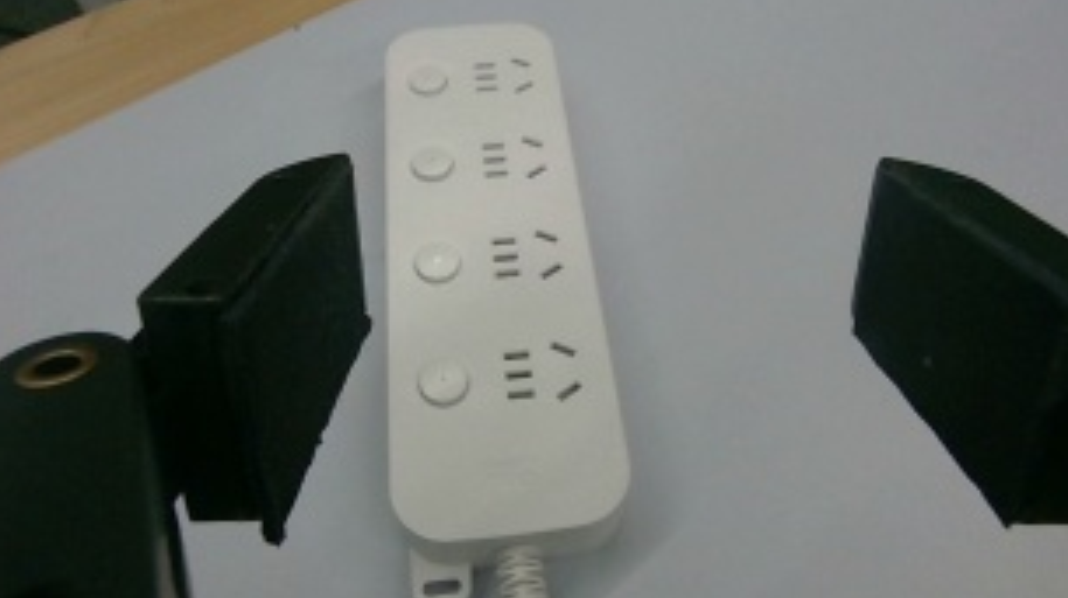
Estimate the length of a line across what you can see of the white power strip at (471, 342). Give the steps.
Physical size ≈ 6.8 cm
Edge pixels: (386, 342), (607, 342)
Size in the image = 607 - 386 = 221 px
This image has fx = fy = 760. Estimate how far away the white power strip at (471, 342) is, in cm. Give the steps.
Distance = focal length * physical size / size in the image = 760 * 6.8 / 221 = 23.4 cm
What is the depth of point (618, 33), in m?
0.36
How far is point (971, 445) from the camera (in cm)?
8.6
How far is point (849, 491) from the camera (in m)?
0.24
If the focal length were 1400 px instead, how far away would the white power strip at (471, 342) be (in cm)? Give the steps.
Distance = focal length * physical size / size in the image = 1400 * 6.8 / 221 = 43.1 cm
